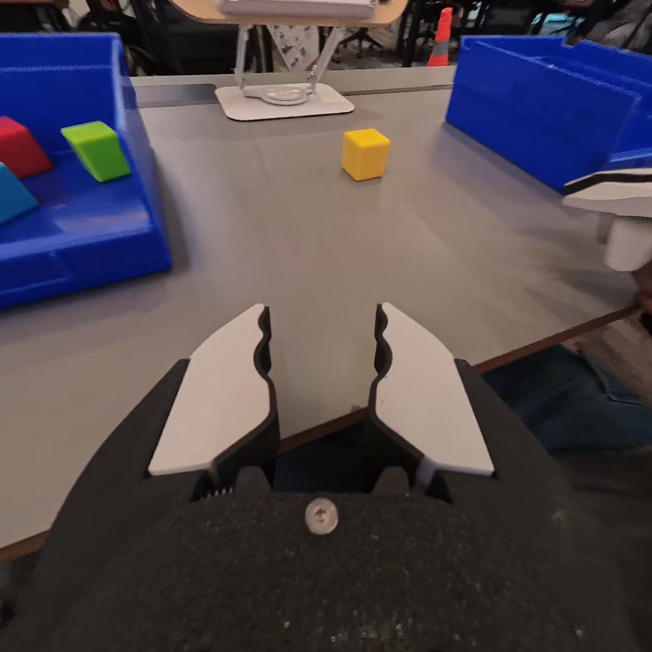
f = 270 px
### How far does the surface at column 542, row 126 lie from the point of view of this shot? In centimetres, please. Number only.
34.1

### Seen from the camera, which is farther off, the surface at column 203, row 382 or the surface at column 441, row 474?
surface at column 203, row 382

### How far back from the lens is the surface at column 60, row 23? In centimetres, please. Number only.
159.1

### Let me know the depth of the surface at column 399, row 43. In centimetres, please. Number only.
374.6

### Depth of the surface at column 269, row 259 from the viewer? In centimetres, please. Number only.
25.2

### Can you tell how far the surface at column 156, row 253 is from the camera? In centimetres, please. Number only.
20.5

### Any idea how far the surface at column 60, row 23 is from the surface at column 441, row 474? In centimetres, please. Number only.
283.2

